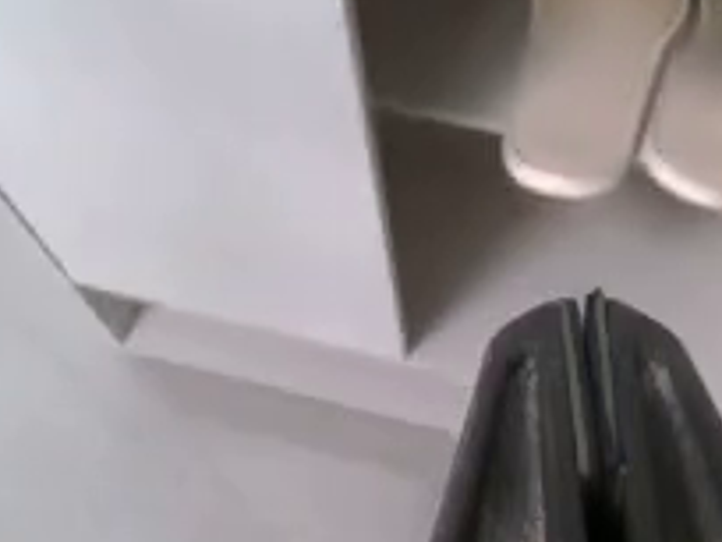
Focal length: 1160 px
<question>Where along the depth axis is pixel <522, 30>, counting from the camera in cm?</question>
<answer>around 73 cm</answer>
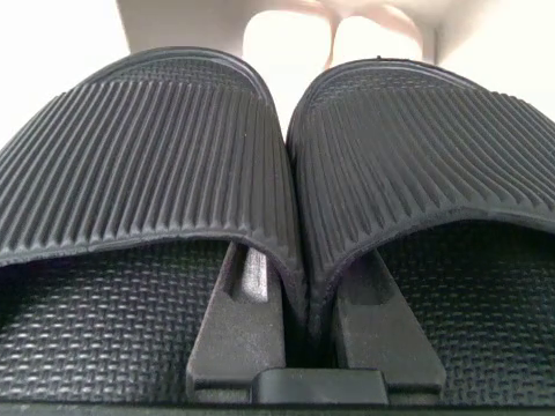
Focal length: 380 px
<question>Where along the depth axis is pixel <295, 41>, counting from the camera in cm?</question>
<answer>around 42 cm</answer>
